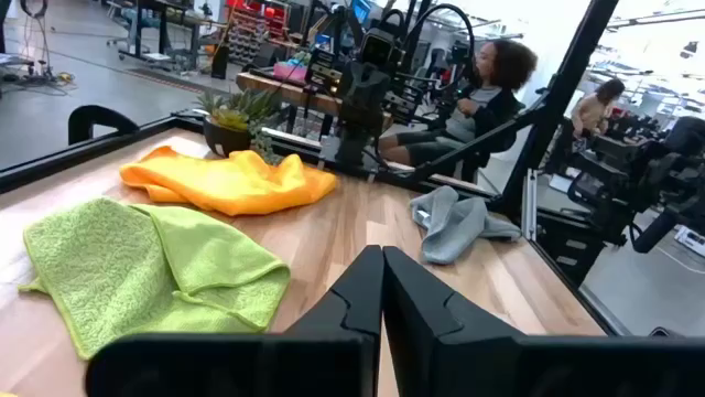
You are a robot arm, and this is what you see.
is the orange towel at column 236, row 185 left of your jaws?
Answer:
Yes.
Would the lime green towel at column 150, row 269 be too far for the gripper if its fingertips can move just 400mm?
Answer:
No.
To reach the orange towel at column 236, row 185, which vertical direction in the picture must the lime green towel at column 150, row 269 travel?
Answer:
Up.
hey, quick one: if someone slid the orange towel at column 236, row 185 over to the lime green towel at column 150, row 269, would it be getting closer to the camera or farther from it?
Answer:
Closer.
